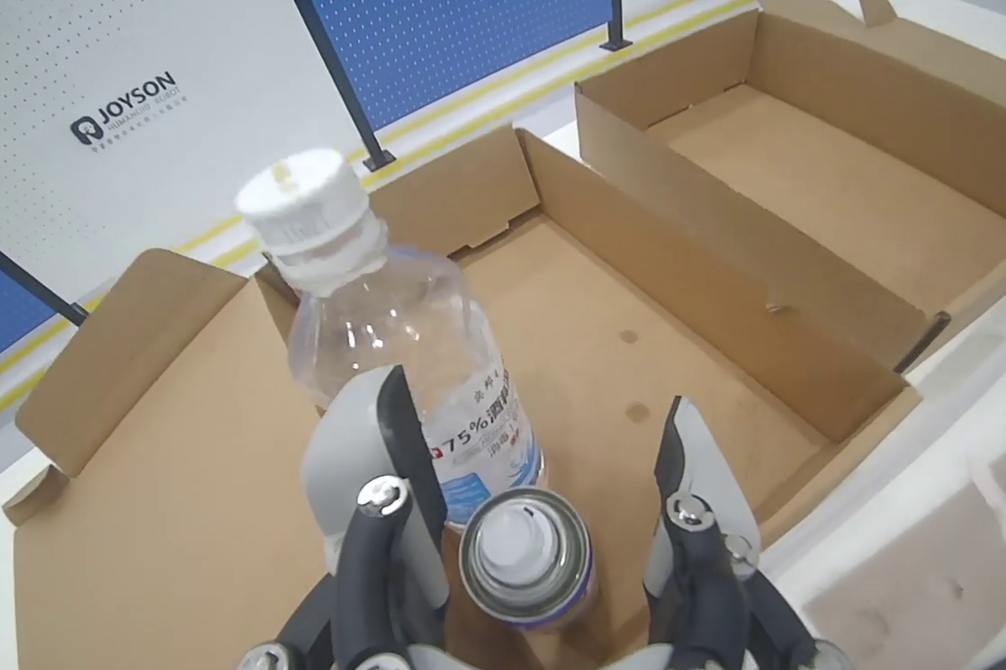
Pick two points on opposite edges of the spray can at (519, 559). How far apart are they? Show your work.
True size ≈ 4.3 cm
Edge pixels: (458, 564), (593, 554)
Apparent size = sqrt((593 - 458)^2 + (564 - 554)^2) = 135 px
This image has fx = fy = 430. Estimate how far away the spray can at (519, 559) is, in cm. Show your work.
Depth = focal length * true size / apparent size = 430 * 4.3 / 135 = 13.7 cm
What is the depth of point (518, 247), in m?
0.346
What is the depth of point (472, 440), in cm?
14.7
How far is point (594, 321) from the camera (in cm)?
29.9
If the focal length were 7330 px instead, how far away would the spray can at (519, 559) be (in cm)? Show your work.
Depth = focal length * true size / apparent size = 7330 * 4.3 / 135 = 233.5 cm
